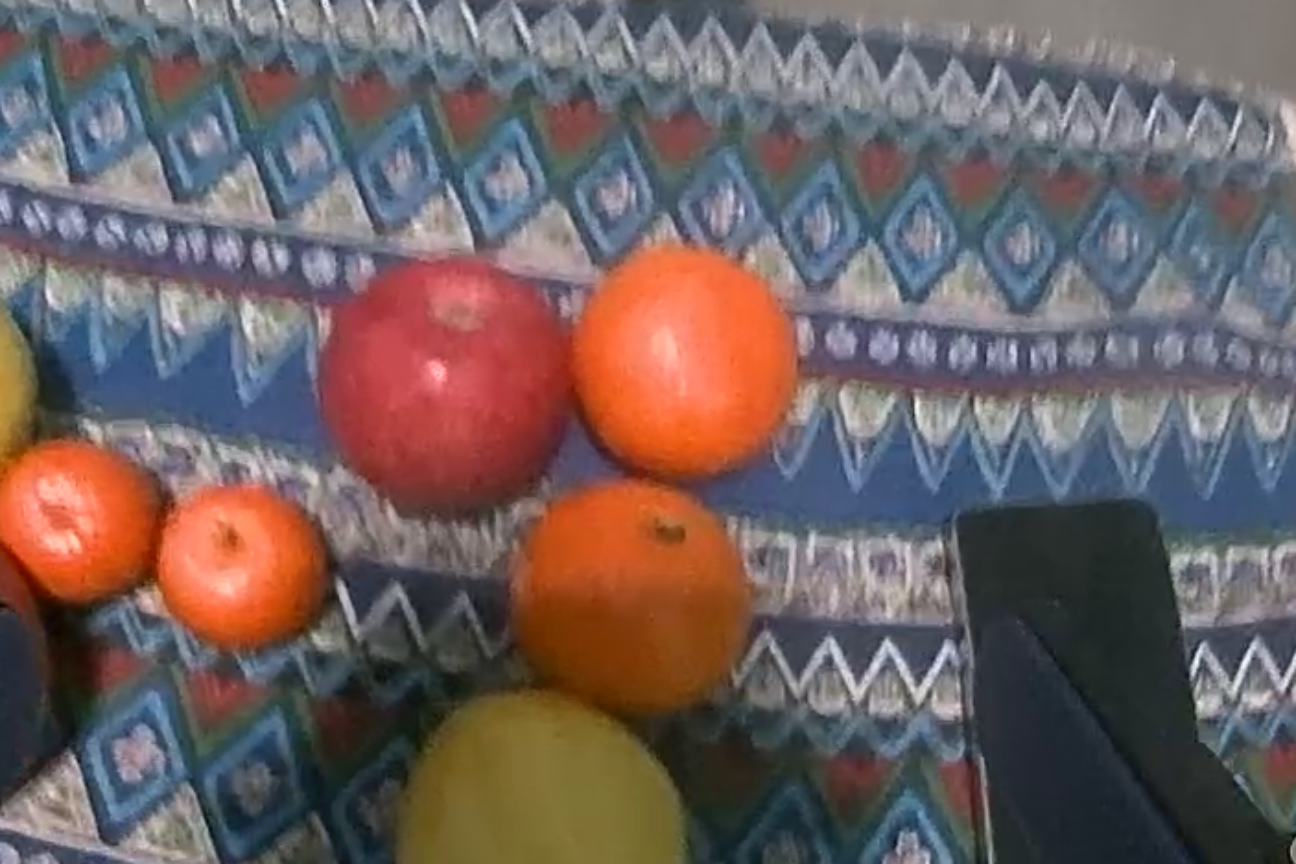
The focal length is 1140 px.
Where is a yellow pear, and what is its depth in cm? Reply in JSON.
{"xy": [539, 824], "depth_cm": 22.6}
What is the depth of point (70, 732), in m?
0.287
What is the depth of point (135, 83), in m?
0.392
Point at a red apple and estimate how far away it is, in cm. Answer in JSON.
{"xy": [447, 391], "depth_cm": 28.9}
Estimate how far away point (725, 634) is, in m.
0.271
